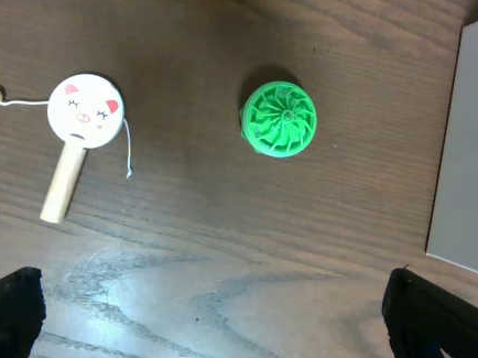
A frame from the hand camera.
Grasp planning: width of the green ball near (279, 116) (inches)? 2.0 inches
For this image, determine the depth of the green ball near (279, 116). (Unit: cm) 23.9 centimetres
